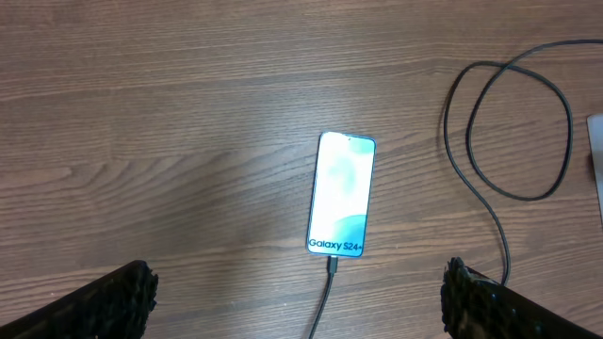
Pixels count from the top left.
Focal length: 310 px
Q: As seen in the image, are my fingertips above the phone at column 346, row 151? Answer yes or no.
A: No.
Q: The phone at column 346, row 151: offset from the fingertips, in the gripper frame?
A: 57 mm right, then 82 mm down, then 301 mm forward.
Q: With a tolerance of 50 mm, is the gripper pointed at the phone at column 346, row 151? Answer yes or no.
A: No.
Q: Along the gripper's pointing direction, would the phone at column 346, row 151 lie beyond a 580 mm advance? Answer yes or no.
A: No.
